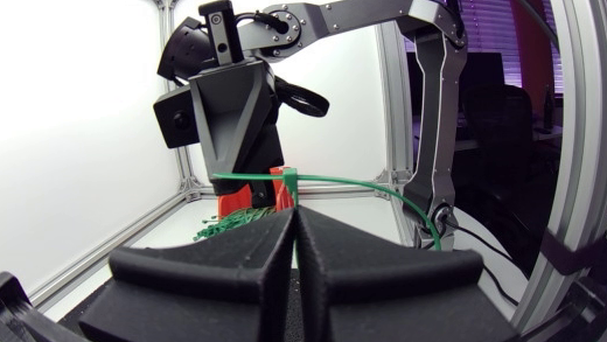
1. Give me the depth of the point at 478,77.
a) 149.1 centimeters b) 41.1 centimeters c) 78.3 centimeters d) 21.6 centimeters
a)
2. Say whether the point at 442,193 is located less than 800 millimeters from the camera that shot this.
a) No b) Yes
b)
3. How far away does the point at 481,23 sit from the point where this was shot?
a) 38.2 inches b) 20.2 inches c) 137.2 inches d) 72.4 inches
d)
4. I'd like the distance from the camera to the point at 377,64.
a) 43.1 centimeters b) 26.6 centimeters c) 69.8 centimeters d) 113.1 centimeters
c)
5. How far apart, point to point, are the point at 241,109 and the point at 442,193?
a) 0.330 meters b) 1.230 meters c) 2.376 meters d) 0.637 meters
a)
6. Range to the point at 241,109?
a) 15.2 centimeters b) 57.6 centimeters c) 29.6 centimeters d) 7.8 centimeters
a)
